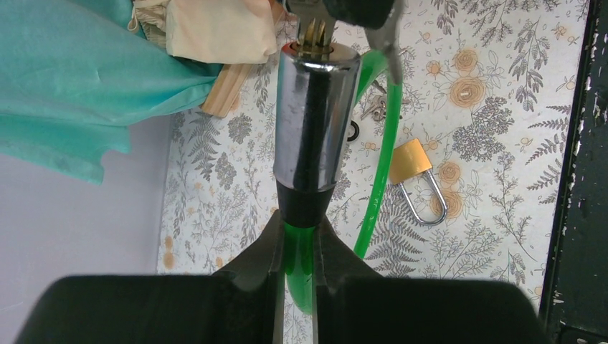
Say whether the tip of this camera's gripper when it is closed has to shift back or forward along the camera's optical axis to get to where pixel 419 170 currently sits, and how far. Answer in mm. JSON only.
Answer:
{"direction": "forward", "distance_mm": 256}

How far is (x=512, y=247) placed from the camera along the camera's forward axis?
0.36 meters

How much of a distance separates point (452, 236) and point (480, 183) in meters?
0.08

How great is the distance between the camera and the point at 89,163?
16.06 inches

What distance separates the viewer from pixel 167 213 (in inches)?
27.52

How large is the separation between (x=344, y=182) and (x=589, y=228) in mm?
290

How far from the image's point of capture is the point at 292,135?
8.4 centimetres

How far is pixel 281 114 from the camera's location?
0.08 meters

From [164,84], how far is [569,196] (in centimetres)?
58.4

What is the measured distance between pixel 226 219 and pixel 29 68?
14.39 inches

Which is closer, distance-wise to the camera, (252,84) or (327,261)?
(327,261)

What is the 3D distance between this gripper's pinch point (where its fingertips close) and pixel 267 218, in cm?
41.2

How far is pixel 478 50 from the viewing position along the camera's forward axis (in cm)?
38.8

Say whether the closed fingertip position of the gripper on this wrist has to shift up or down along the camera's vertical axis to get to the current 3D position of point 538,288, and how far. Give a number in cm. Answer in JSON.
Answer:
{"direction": "down", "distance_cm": 11.1}

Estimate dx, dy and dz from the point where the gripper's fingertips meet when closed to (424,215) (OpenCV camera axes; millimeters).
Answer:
(163, 36, 267)

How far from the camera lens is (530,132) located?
358 mm

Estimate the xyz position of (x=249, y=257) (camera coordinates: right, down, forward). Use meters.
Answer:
(-0.016, 0.023, 0.087)

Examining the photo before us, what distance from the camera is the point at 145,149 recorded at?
2.214 feet

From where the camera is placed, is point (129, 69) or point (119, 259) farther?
point (119, 259)

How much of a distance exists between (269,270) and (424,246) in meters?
0.39

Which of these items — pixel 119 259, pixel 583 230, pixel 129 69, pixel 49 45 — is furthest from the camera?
pixel 119 259

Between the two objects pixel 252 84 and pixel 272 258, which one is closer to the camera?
pixel 272 258

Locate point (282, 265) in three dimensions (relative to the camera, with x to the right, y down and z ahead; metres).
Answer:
(-0.006, 0.024, 0.081)

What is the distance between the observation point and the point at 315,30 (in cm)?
7.5

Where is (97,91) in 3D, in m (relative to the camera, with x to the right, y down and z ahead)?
(-0.295, -0.119, 0.434)

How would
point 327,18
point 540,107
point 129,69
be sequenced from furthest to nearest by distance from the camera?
point 129,69, point 540,107, point 327,18

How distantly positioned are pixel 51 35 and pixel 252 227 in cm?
40.2
